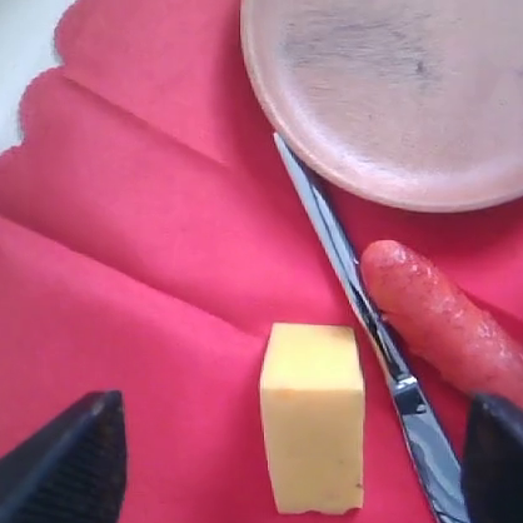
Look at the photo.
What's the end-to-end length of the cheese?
Roughly 6.8 cm at its longest.
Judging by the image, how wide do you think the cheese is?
3.3 cm
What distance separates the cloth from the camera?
It's roughly 24.7 cm from the lens.
